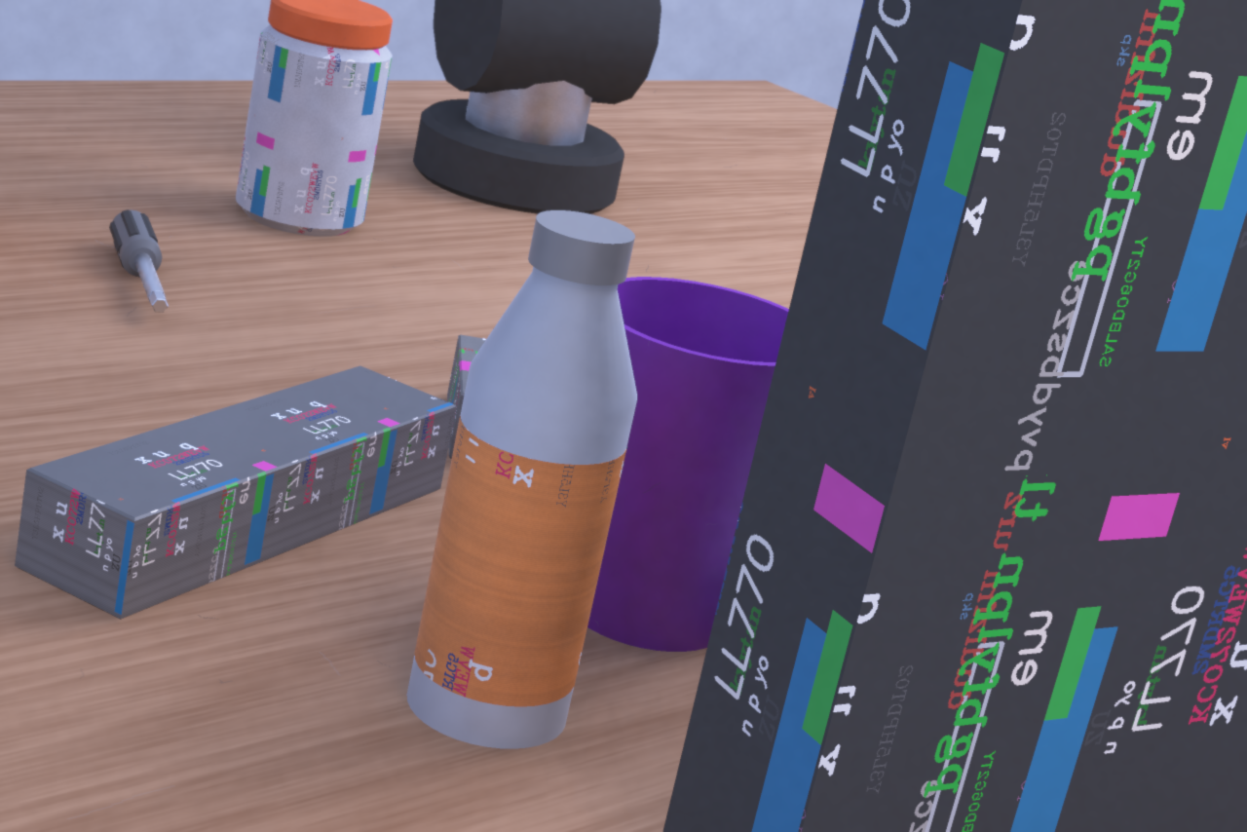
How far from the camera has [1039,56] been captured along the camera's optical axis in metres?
0.52

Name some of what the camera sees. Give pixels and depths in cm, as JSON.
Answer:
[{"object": "jar", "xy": [315, 116], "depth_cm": 113.3}, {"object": "bottle", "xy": [530, 496], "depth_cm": 67.5}]

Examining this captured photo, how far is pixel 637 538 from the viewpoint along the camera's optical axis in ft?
2.54

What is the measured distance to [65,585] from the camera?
74.2cm

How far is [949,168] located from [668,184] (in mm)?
889

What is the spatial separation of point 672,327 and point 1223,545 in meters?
0.25

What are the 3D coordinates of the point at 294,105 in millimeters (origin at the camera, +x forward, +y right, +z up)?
(1132, -164, 155)

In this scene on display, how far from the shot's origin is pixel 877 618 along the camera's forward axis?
1.852 feet

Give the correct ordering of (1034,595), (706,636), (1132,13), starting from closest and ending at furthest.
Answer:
(1132,13) → (1034,595) → (706,636)

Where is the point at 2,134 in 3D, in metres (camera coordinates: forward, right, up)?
(1.218, -0.333, 0.151)

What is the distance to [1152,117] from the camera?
544mm

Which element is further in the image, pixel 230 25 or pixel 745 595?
pixel 230 25

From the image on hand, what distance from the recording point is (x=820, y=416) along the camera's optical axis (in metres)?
0.57

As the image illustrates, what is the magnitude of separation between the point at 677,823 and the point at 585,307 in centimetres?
15.2

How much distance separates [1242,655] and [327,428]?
340mm

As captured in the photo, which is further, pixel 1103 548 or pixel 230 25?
pixel 230 25

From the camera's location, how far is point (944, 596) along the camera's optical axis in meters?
0.57

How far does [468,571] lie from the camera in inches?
27.11
